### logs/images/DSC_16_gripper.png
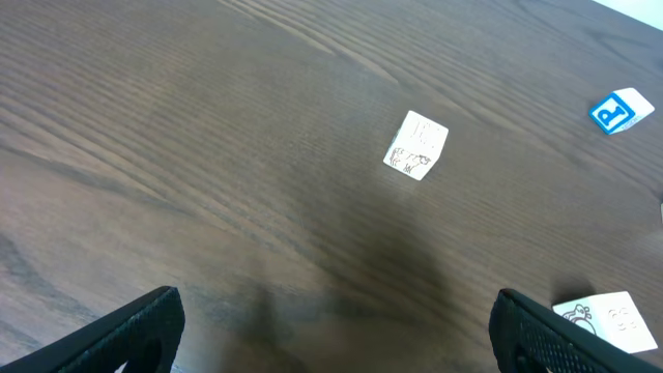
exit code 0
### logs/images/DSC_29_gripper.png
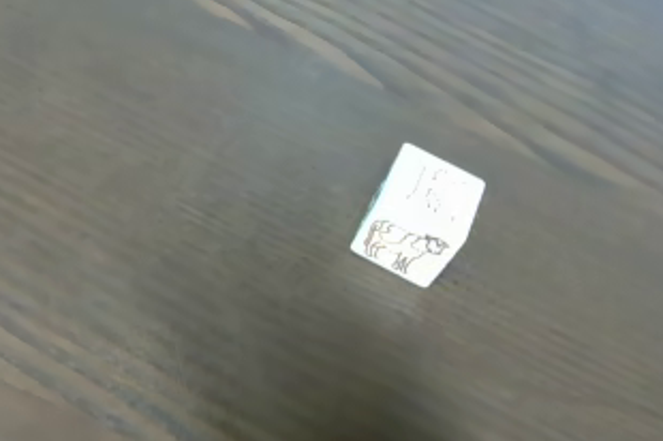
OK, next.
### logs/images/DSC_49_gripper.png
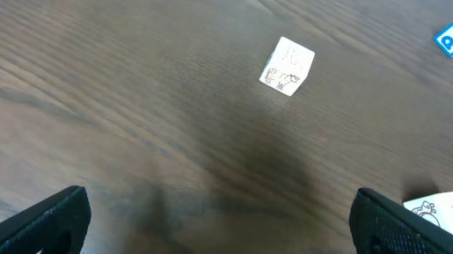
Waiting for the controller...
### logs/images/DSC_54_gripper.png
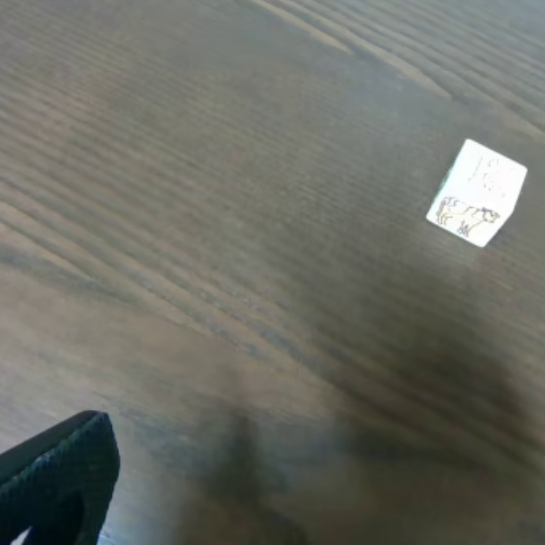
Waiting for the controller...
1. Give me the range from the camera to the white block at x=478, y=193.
21.7 cm.
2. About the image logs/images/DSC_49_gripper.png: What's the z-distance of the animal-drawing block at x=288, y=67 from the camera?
21.7 cm.
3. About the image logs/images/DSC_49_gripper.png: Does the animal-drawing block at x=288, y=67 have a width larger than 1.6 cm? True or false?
True.
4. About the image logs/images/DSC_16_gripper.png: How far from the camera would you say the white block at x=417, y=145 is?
21.7 cm.
